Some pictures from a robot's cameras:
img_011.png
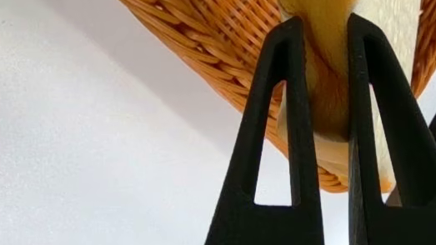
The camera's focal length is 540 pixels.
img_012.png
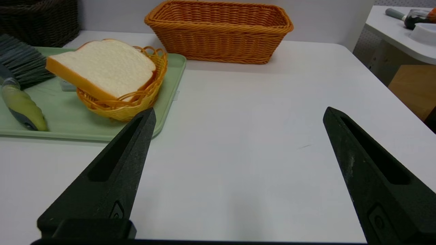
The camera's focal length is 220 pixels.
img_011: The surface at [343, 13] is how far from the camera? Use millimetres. 115
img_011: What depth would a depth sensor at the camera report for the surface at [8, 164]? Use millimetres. 268
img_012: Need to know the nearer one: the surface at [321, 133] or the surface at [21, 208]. surface at [21, 208]
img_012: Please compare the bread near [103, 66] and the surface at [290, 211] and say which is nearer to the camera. surface at [290, 211]
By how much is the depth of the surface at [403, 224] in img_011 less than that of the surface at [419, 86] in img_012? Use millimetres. 1484
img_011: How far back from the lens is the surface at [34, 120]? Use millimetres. 270
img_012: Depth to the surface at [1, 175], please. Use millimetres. 243
